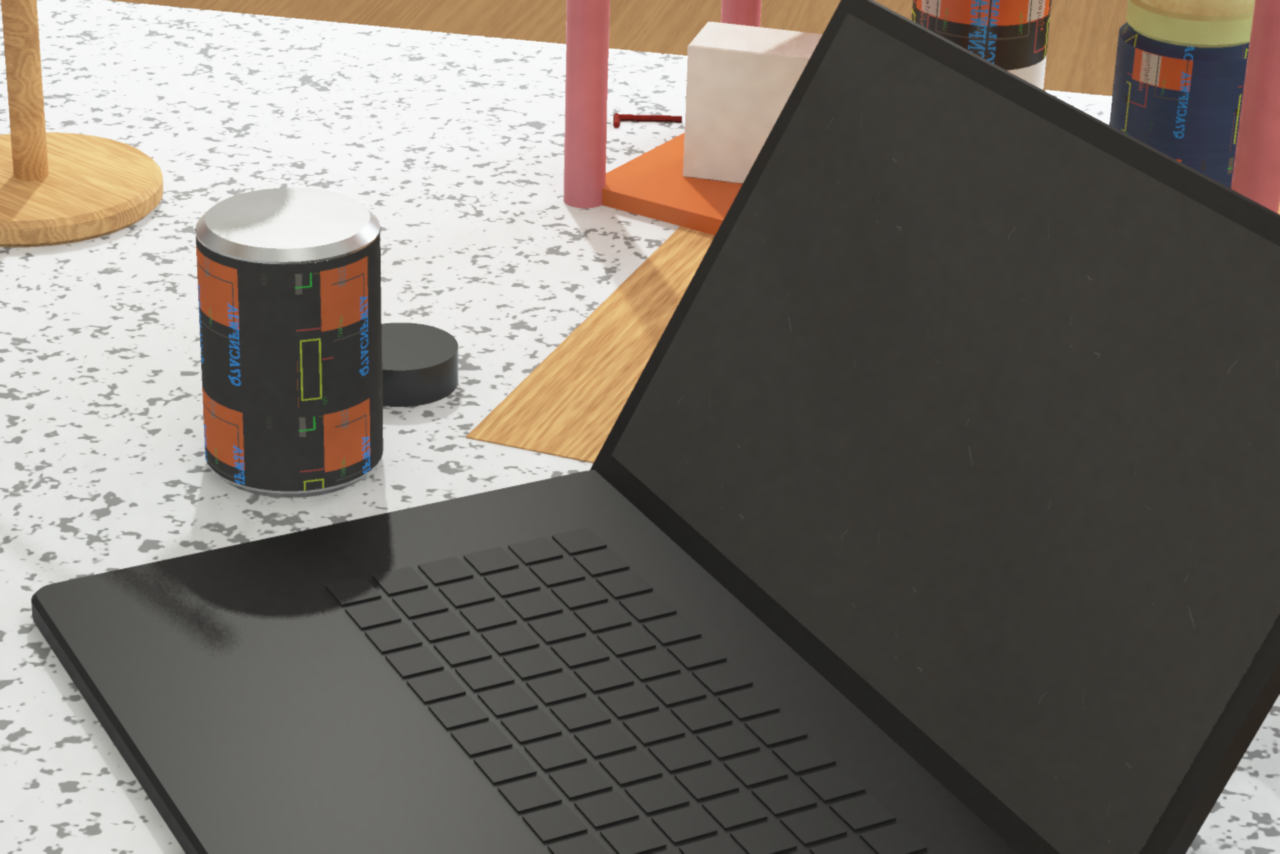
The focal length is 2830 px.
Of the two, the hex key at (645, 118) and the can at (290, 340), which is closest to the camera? the can
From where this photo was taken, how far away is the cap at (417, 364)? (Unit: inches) approximately 48.6 inches
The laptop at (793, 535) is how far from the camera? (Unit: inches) approximately 41.4 inches
